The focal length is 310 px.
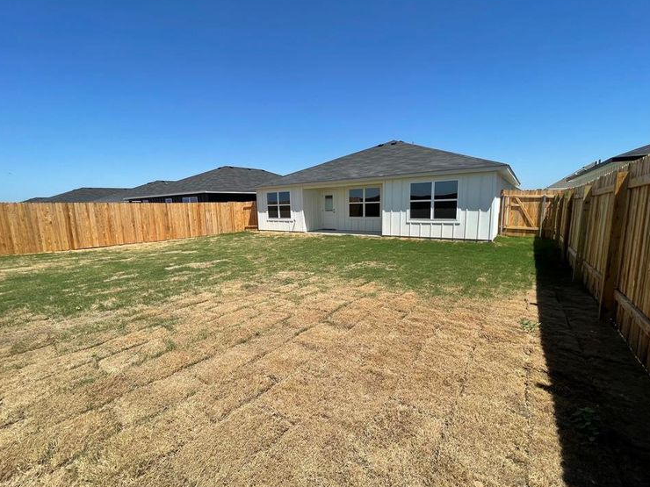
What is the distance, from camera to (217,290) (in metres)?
5.48

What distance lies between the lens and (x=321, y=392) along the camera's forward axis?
2490 millimetres

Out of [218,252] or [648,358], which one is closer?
[648,358]

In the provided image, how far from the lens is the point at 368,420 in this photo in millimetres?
2161

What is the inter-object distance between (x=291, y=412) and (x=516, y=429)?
4.99ft

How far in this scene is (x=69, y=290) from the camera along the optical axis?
579 cm

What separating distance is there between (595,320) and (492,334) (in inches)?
63.1

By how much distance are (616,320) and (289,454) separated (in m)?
4.08

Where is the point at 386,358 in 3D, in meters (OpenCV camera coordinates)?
(0.59, 1.12, 3.02)

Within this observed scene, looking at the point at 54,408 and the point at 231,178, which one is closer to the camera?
the point at 54,408

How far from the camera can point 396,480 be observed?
1.69 m

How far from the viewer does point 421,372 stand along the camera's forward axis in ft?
9.07

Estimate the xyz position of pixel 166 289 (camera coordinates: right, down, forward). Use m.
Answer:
(-2.93, 0.84, 5.65)

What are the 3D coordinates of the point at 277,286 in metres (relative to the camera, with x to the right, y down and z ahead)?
(-0.90, 0.80, 5.74)

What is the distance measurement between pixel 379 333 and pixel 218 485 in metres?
2.29

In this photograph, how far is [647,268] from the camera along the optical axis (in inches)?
111

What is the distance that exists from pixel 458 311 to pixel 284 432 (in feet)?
9.98

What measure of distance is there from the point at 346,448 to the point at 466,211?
34.6 feet

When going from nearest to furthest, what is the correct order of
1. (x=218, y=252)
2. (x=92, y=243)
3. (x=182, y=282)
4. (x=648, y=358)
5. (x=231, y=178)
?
1. (x=648, y=358)
2. (x=182, y=282)
3. (x=218, y=252)
4. (x=92, y=243)
5. (x=231, y=178)

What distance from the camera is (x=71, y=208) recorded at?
39.3 feet

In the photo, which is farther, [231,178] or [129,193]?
[129,193]

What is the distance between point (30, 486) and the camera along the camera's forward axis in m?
1.65

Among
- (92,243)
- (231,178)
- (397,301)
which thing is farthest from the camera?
(231,178)
